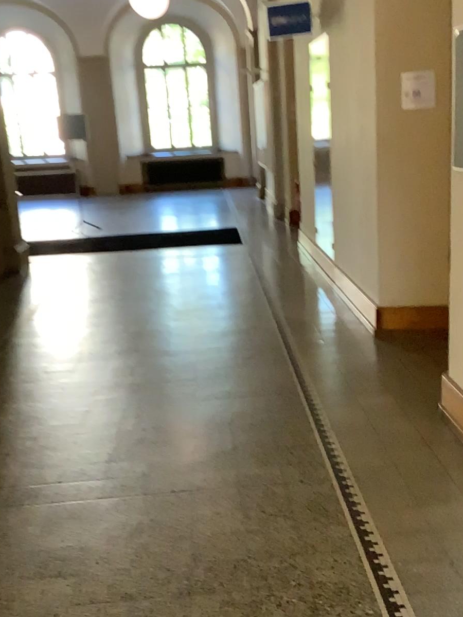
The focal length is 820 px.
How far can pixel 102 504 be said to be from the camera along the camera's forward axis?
342cm

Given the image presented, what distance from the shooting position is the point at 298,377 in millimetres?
4899

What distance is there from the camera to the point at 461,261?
11.9 feet

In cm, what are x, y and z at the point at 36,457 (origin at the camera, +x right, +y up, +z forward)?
(-94, -72, 396)

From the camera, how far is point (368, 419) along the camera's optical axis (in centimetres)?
416

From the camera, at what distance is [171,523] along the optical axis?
321 cm

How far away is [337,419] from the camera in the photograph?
165 inches

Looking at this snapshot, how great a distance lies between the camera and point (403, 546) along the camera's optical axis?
2909 mm

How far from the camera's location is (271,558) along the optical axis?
2.90m

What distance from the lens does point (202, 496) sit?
11.3ft
